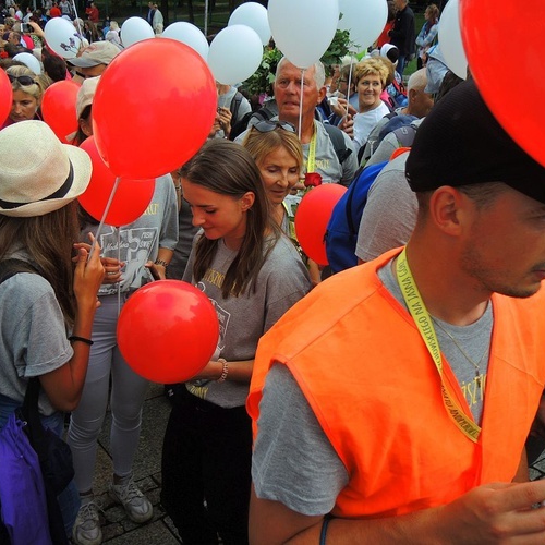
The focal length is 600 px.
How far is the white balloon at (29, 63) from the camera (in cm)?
754.3
